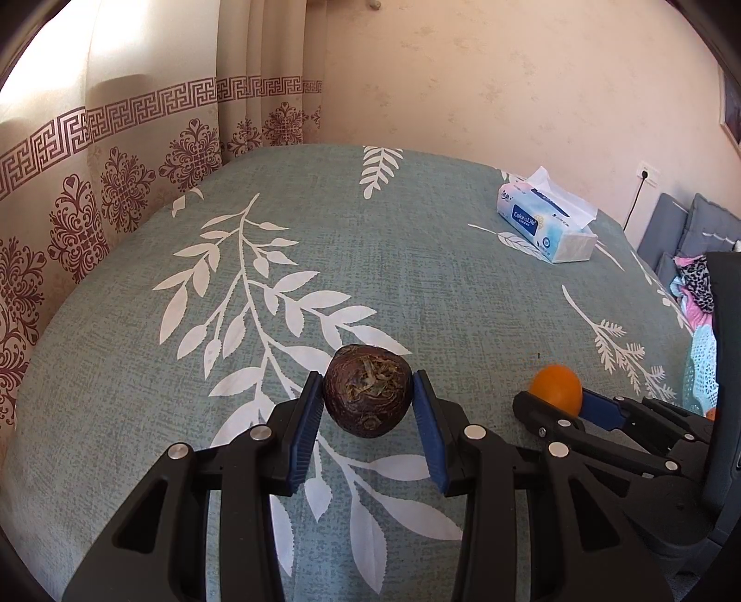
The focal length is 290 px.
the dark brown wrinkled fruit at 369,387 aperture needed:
3.6 cm
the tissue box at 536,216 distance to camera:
28.3 cm
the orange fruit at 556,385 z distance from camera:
13.1 cm
